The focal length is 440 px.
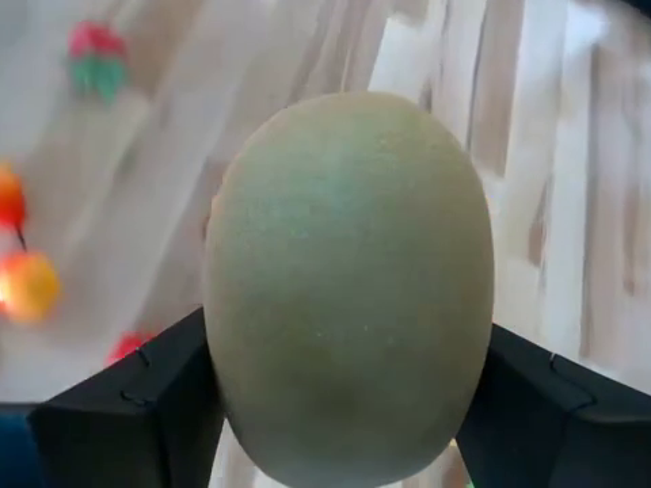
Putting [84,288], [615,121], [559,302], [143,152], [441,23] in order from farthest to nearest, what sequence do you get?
[615,121] → [441,23] → [559,302] → [143,152] → [84,288]

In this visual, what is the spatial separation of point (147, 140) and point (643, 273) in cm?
42.7

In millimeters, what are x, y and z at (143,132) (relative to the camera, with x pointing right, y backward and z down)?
(-109, -255, -67)

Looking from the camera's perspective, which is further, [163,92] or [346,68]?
[346,68]

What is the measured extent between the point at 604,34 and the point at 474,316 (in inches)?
22.42

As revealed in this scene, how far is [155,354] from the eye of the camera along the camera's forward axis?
0.233 feet

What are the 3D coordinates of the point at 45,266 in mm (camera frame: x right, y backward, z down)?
(-131, -195, 10)

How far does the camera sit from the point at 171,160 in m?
0.257

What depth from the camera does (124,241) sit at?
0.233 metres

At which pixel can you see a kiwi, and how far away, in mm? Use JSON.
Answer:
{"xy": [349, 283], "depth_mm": 66}

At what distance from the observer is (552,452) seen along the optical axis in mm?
64

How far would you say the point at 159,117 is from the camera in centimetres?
26.1

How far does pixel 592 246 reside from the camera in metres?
0.392

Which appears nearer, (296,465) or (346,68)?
(296,465)

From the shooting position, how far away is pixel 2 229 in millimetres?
209

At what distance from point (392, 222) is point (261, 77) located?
265mm

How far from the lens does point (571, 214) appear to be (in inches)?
15.46
